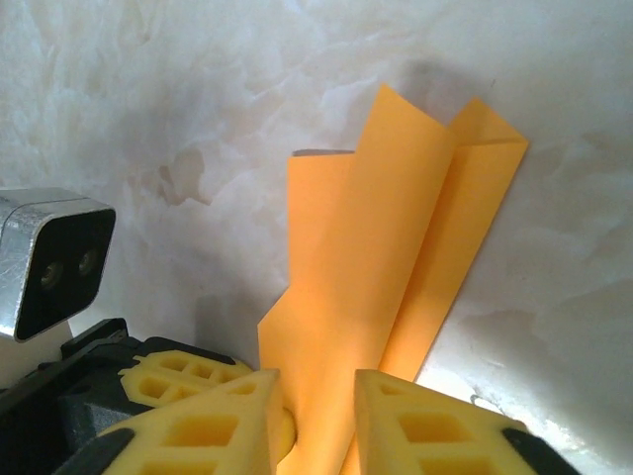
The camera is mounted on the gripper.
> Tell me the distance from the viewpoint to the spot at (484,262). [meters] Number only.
0.103
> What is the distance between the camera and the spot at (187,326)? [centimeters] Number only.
19.9
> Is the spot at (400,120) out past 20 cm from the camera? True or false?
false
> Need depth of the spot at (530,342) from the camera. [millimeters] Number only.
97
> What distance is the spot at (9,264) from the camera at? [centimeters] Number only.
11.7
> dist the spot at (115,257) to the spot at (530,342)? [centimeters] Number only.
23.5
